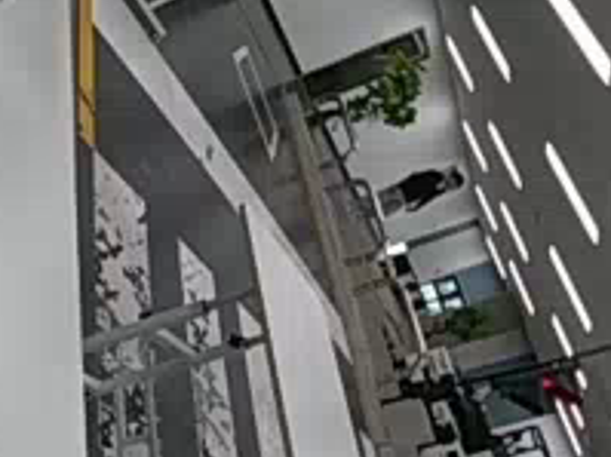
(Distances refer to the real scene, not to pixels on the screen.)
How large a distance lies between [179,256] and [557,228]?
22.224 feet

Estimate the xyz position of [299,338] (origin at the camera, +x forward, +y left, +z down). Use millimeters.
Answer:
(1463, 18, 242)

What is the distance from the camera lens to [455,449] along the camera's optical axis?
29.696 feet

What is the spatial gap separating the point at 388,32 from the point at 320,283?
4.597m

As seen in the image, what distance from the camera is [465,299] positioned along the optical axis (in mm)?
12766

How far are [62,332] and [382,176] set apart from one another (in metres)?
10.383

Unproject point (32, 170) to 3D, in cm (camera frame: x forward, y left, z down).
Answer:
(61.1, 26.1, -5.6)

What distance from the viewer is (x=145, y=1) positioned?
152.30 inches

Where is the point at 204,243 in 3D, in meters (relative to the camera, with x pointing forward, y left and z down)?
(3.539, 0.551, 0.083)

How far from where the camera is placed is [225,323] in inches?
134.53

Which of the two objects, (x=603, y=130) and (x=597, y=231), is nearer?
(x=603, y=130)

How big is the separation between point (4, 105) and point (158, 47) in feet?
11.746

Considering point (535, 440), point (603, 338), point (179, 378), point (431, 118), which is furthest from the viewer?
point (535, 440)

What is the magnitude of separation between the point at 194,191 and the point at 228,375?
3.546 ft

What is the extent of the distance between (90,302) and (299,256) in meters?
4.017

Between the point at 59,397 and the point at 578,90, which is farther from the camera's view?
the point at 578,90

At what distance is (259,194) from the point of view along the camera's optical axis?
5131 mm

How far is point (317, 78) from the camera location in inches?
390.48

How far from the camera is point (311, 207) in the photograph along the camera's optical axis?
7.637 meters

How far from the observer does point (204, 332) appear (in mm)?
3059

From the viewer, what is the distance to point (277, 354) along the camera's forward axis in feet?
4.164

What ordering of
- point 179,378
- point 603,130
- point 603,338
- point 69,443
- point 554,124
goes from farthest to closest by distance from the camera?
1. point 603,338
2. point 554,124
3. point 603,130
4. point 179,378
5. point 69,443

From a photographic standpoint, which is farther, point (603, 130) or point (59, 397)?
point (603, 130)
